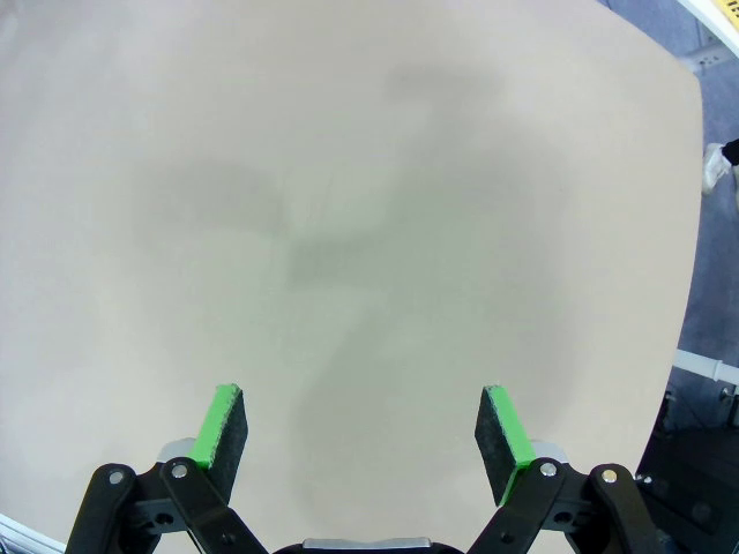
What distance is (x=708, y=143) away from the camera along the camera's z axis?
132.9 centimetres

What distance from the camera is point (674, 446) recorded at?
3.660 feet

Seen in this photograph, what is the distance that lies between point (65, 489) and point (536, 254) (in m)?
0.421

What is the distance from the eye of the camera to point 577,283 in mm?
306

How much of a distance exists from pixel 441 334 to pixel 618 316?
6.68 inches

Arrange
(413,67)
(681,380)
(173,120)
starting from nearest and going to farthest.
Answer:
1. (173,120)
2. (413,67)
3. (681,380)

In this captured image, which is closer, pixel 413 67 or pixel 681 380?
pixel 413 67

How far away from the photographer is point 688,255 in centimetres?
33.4

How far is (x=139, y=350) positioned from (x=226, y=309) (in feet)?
0.229

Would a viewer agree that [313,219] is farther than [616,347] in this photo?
No

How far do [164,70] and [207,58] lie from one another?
3.1cm

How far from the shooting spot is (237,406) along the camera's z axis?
0.123 m

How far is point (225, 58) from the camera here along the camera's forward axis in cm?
24.3

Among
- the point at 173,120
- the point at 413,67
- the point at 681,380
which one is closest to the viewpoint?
the point at 173,120

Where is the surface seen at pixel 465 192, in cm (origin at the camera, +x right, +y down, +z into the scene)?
(6.6, -6.5, 28.1)

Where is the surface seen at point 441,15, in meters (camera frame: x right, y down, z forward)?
(0.054, -0.204, 0.266)

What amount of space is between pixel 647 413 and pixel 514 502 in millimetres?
369

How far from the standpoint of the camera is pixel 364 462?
28.5 centimetres

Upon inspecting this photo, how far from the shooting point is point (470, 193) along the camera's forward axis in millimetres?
281

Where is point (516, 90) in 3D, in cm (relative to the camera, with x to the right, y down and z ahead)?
(11.2, -14.9, 28.2)

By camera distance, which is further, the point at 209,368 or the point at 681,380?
the point at 681,380

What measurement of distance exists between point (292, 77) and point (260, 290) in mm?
144

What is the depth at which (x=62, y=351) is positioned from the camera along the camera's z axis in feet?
0.780
